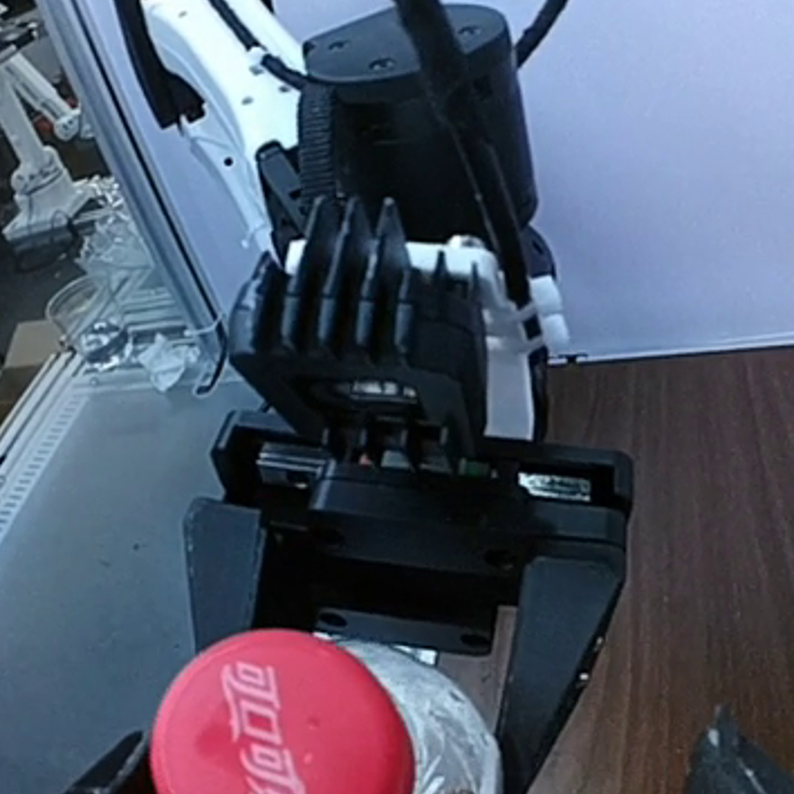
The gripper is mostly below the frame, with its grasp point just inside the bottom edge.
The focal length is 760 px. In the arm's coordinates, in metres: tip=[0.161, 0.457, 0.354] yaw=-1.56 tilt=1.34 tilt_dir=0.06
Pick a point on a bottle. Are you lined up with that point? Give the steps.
Bottle: at (326, 774)
Where the gripper would land if lowered vertically: (431, 780)
Gap right in the image ≈ -0.006 m
Gap up in the image ≈ -0.008 m
Image right, in the arm's axes = (cos(yaw), sin(yaw)) = (cos(-1.56), sin(-1.56)) = (0.011, -1.000)
Image up, in the arm's axes = (-sin(yaw), cos(yaw)) = (1.000, 0.011)
Move = gap right × image right + gap up × image up = -0.006 × (0.011, -1.000) + (-0.008) × (1.000, 0.011) = (-0.008, 0.006) m
New position = tip + move = (0.161, 0.457) + (-0.008, 0.006) = (0.153, 0.463) m
Length of the move = √((-0.008)² + 0.006²) = 0.010 m
Lined up (within 0.02 m)? 0.010 < 0.02, so yes
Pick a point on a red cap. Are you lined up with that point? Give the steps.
Red cap: at (281, 756)
Where the gripper would land if lowered vertically: (431, 780)
Gap right in the image ≈ -0.010 m
Gap up in the image ≈ -0.007 m, ignoring height (the point only appears above the landing spot because of the viewpoint)
Image right, in the arm's axes = (cos(yaw), sin(yaw)) = (cos(-1.56), sin(-1.56)) = (0.011, -1.000)
Image up, in the arm's axes = (-sin(yaw), cos(yaw)) = (1.000, 0.011)
Move = gap right × image right + gap up × image up = -0.010 × (0.011, -1.000) + (-0.007) × (1.000, 0.011) = (-0.007, 0.010) m
New position = tip + move = (0.161, 0.457) + (-0.007, 0.010) = (0.154, 0.467) m
Length of the move = √((-0.007)² + 0.010²) = 0.012 m
Lined up (within 0.02 m)? 0.012 < 0.02, so yes
